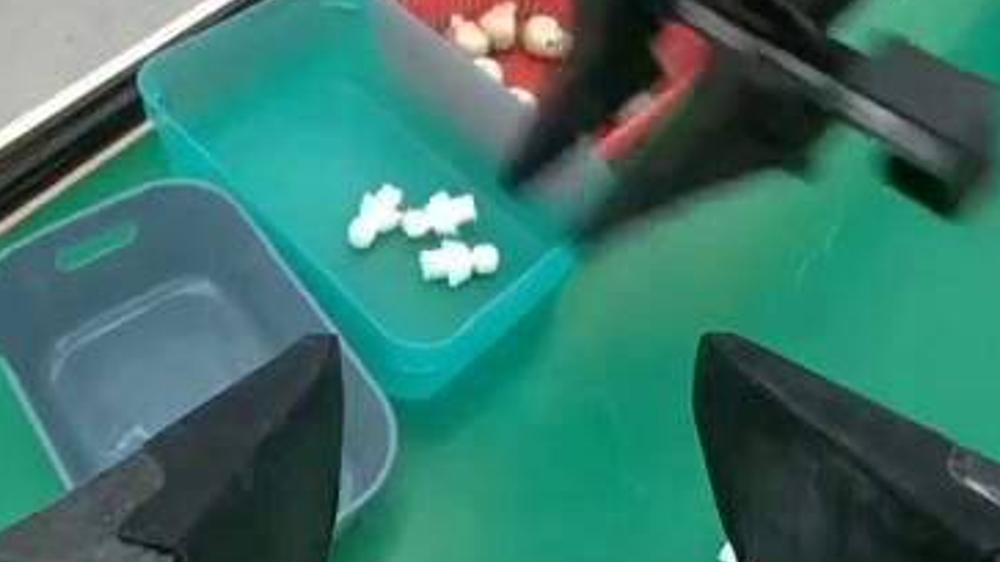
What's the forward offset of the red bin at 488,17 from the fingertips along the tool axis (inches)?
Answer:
16.4 inches
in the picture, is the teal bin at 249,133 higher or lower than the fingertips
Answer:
higher
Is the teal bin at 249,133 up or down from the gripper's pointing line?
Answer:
down
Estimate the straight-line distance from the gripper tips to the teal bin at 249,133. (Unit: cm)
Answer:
35.9 centimeters
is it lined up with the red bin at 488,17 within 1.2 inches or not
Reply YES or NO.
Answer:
YES
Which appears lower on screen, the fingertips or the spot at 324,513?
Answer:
the spot at 324,513
